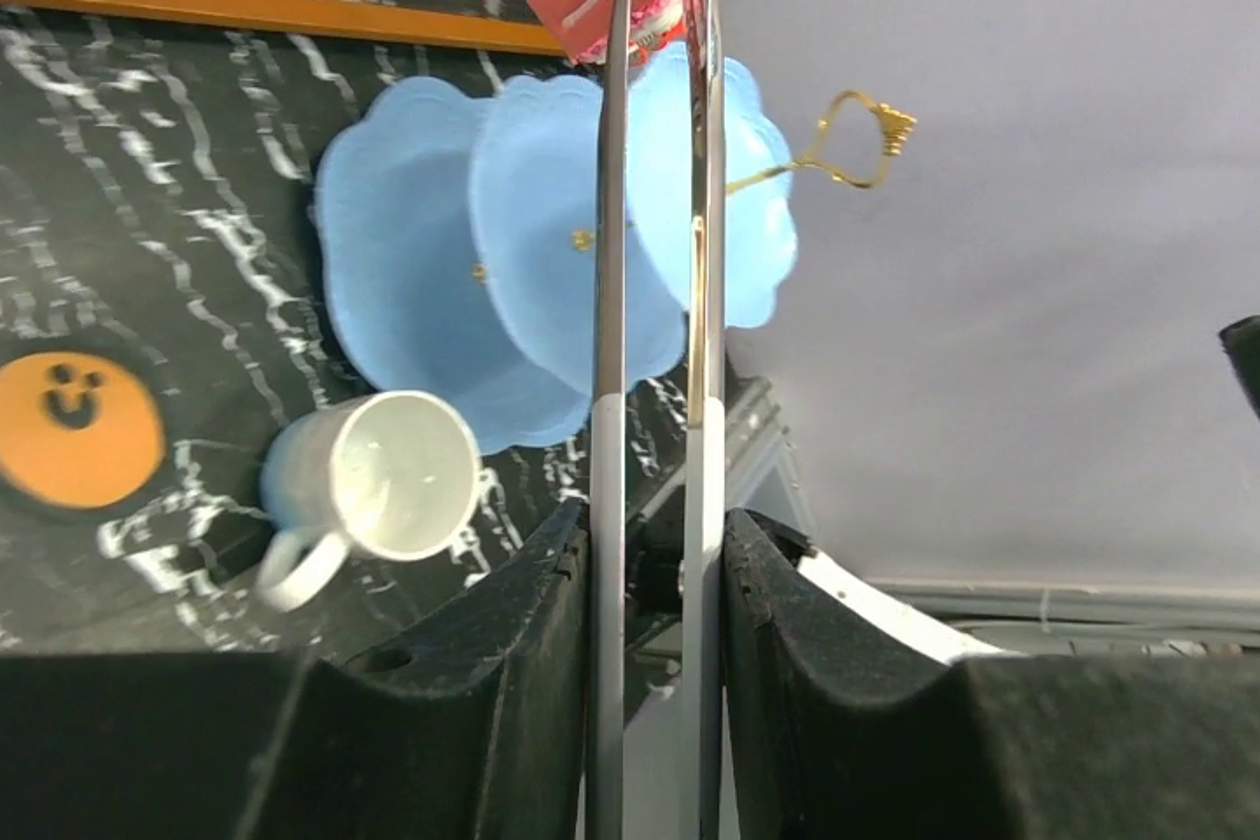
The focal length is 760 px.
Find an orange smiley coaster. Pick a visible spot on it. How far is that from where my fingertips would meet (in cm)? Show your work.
Where the fingertips would meet: at (655, 517), depth ≈ 14.9 cm
Orange smiley coaster: at (70, 429), depth ≈ 34.8 cm
Forward = object depth - fingertip depth = 34.8 - 14.9 = 19.9 cm
Right of the fingertips ≈ -27.5 cm
Down from the fingertips ≈ -1.7 cm
Total distance = √(forward² + right² + down²) = √(19.9² + (-27.5)² + (-1.7)²) = 34.0 cm
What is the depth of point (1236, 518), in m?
0.656
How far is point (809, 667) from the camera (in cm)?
6.9
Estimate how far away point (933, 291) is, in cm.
66.9
